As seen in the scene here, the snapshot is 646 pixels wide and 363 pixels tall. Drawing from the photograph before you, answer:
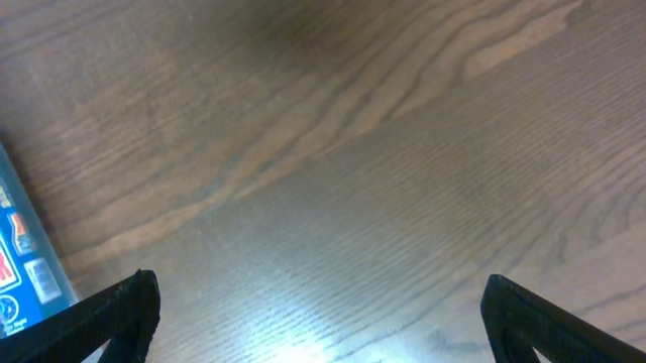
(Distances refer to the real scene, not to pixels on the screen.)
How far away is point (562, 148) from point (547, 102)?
0.139 feet

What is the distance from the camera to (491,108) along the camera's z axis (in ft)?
0.922

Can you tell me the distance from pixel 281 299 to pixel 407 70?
0.740ft

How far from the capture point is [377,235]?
11.09 inches

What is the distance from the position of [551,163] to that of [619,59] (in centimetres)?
10.7

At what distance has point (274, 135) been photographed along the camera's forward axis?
27.9 centimetres

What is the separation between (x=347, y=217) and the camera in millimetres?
281

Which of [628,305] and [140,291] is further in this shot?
[628,305]

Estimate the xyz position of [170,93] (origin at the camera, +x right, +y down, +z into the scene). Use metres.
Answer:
(-0.128, -0.074, 0.278)

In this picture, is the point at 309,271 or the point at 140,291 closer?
the point at 140,291

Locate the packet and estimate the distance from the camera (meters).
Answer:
(20, 253), 0.252 meters

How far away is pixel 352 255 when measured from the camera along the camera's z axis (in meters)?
0.282

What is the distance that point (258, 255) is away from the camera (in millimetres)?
281

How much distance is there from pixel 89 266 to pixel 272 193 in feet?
0.558

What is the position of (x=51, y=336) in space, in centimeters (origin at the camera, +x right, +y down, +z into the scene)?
(-5.2, 3.0, 6.3)

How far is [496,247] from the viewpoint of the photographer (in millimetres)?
283

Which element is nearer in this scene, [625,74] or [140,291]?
[140,291]

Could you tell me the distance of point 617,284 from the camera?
28.5cm
